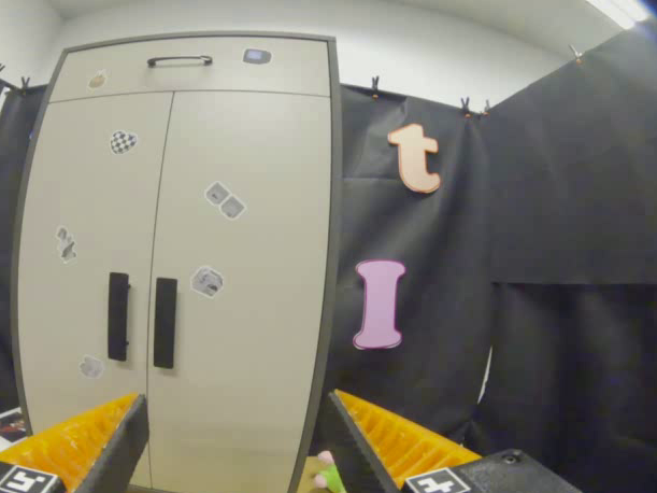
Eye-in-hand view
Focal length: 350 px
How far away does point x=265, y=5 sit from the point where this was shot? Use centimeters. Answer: ~127.4 cm
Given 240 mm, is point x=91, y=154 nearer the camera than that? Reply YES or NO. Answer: NO
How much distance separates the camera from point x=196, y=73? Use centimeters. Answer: ~50.2 cm
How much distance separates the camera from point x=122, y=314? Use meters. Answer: ~0.407 m
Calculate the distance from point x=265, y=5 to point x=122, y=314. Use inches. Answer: ~66.3 in
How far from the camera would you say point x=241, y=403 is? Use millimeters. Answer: ~457 mm
